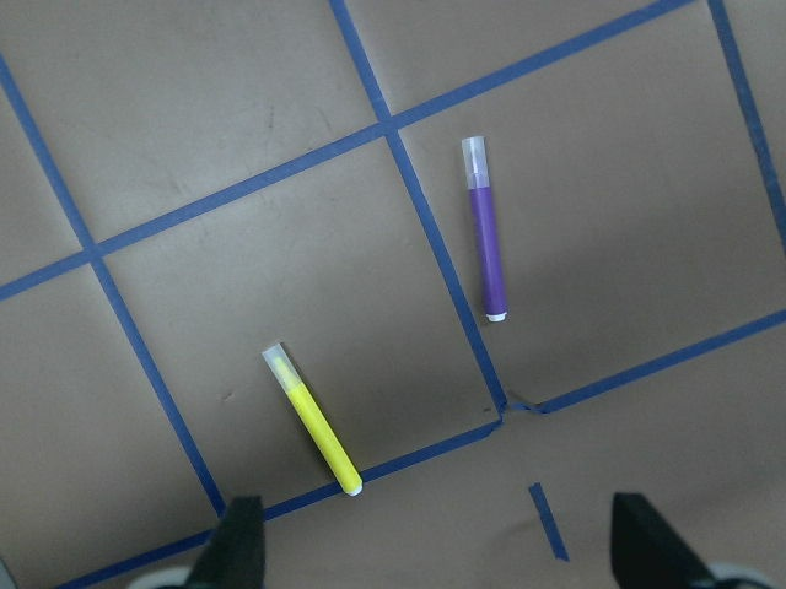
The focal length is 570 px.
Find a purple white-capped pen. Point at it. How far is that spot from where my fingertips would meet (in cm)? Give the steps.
Where the fingertips would meet: at (440, 500), depth: about 16.0 cm
Purple white-capped pen: at (495, 301), depth: about 41.8 cm
Ahead = object depth - fingertip depth = 41.8 - 16.0 = 25.8 cm
Right of the fingertips: about 6.0 cm
Down from the fingertips: about -5.3 cm
Total distance = sqrt(ahead^2 + right^2 + down^2) = sqrt(25.8^2 + 6.0^2 + (-5.3)^2) = 27.0 cm
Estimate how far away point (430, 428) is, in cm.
44.3
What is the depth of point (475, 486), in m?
0.450
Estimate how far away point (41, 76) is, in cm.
40.3
